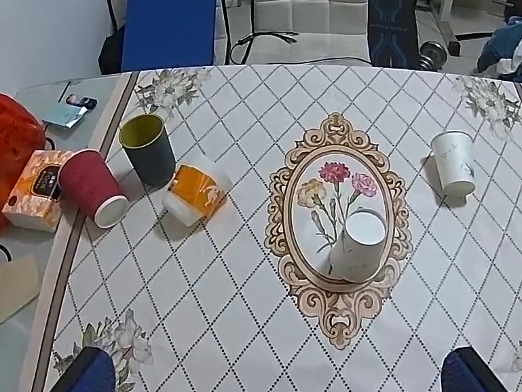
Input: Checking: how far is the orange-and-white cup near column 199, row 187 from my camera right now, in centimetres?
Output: About 58.4 cm.
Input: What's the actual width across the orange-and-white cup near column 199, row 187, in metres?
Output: About 0.081 m.
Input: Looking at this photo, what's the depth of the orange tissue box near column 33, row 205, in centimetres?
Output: About 59.9 cm.
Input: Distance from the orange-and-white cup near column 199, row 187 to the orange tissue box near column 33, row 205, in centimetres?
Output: About 29.0 cm.
